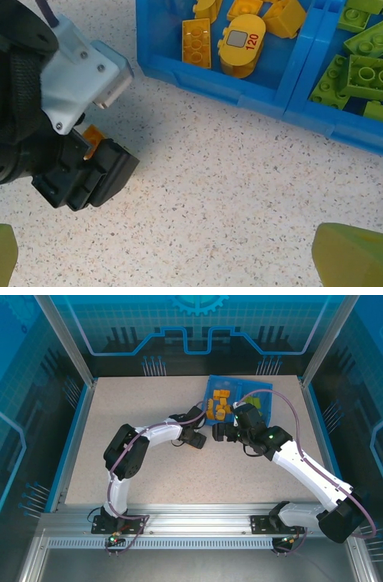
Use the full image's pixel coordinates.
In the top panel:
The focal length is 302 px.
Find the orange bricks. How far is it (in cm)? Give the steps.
Position in the image: (242, 40)
Edge pixels: (223, 38), (261, 52)
Span in the image = sqrt((261 - 223)^2 + (52 - 38)^2) = 40 px
Actual span ≈ 4.2 cm
Depth = focal length * actual span / span in the image = 302 * 4.2 / 40 = 31.7 cm
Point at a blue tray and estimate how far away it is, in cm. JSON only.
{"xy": [220, 82], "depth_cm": 28.4}
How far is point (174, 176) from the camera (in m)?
0.321
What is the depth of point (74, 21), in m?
0.422
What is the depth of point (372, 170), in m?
0.281
